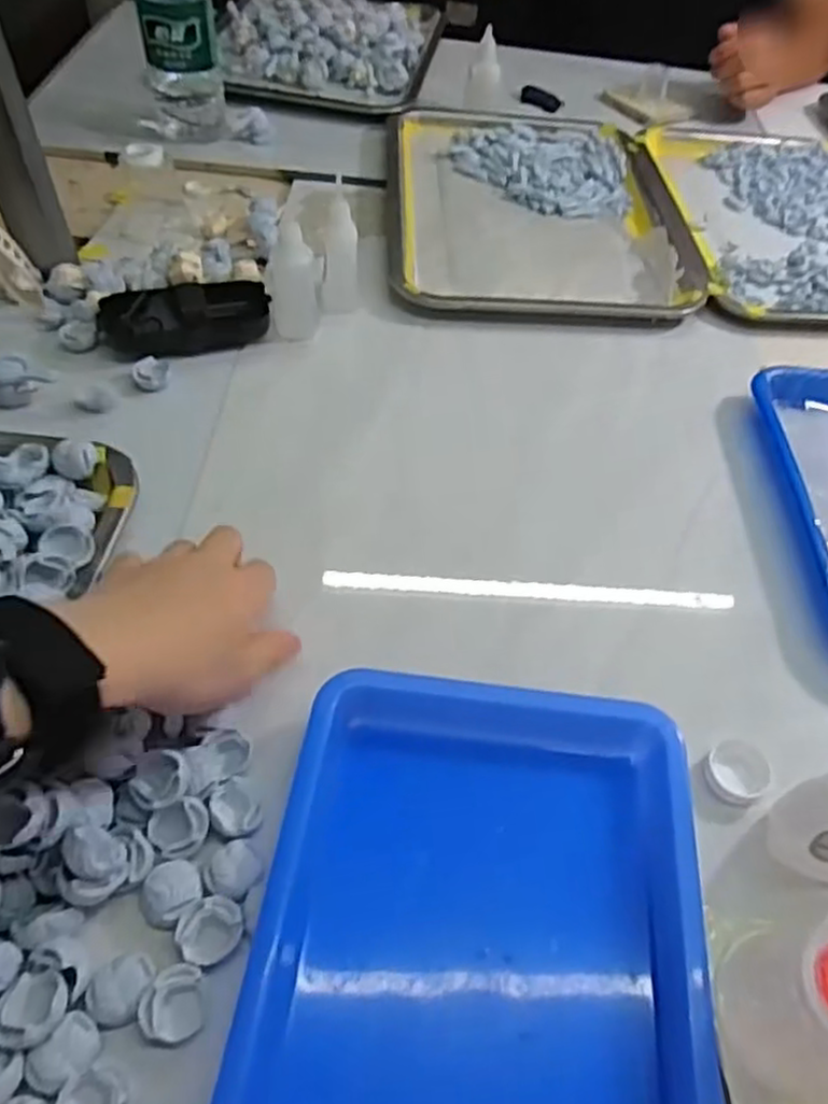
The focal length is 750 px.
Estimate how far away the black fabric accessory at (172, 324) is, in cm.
52.9
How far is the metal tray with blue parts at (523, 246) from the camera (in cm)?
71.4
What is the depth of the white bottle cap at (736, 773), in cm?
36.8
